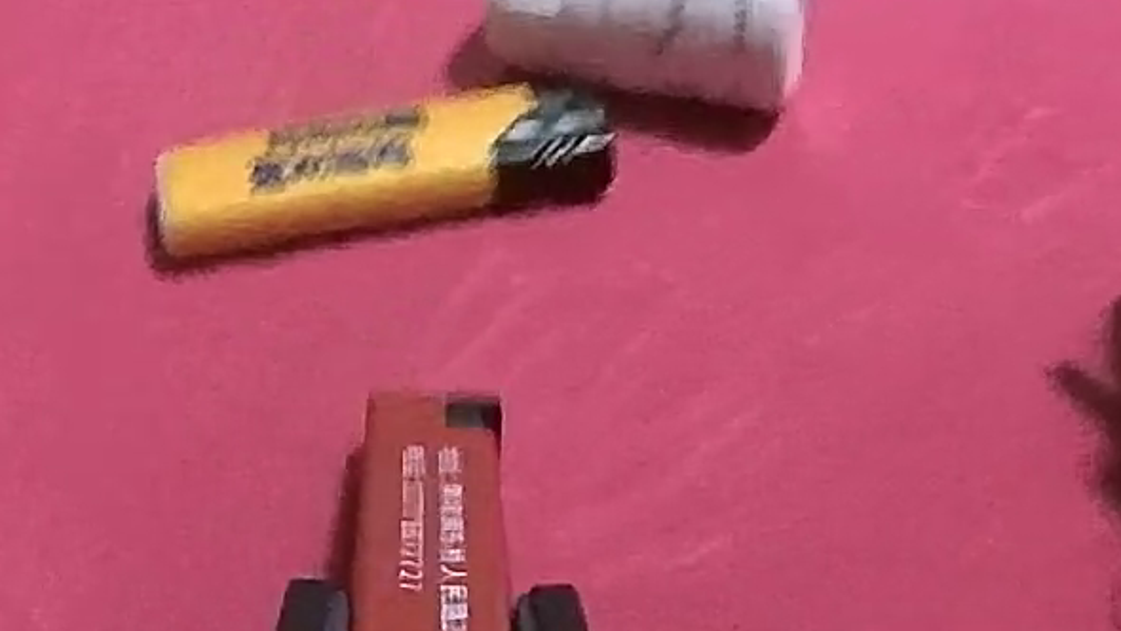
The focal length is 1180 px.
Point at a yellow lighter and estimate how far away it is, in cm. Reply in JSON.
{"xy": [325, 177], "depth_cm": 19.8}
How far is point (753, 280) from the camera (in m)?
0.193
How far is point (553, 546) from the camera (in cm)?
15.9
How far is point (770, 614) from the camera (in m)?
0.150
